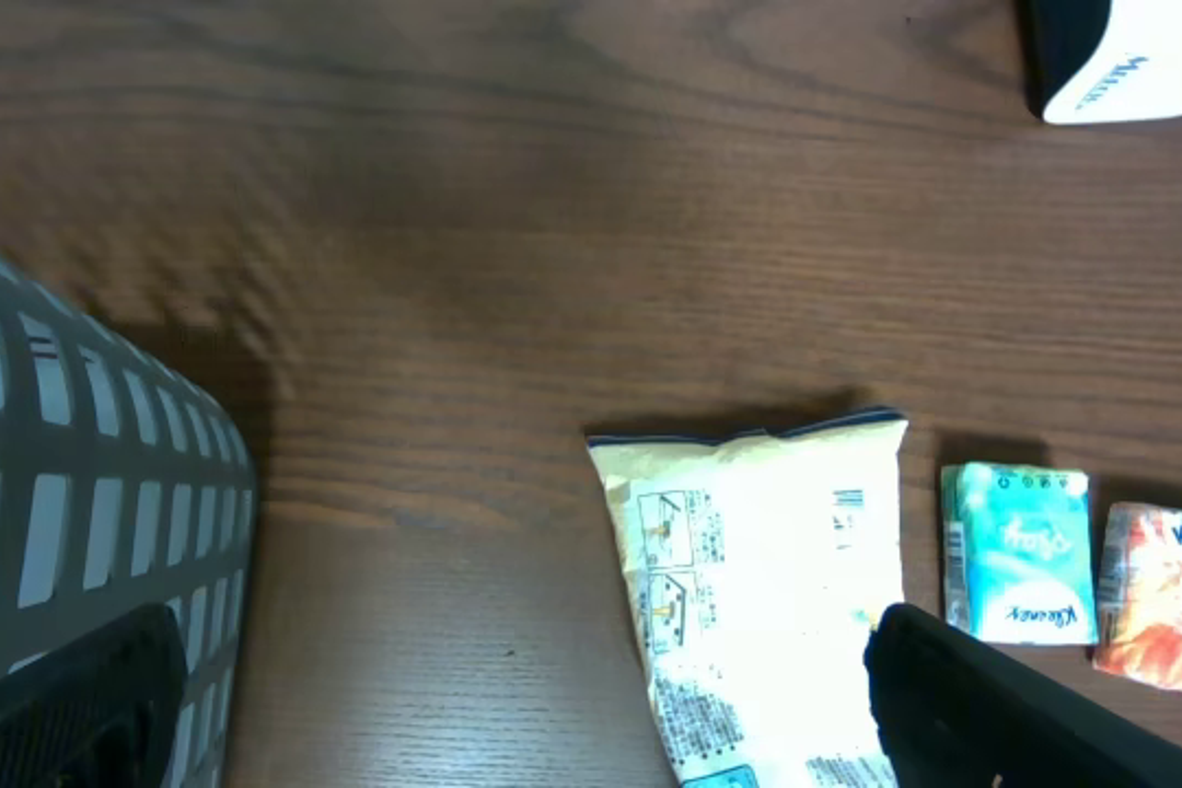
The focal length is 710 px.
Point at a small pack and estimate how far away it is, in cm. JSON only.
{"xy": [1159, 543], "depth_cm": 29.4}
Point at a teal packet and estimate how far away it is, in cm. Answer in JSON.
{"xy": [1018, 581], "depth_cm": 29.1}
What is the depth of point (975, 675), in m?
0.072
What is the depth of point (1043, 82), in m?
0.347
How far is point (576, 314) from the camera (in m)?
0.337
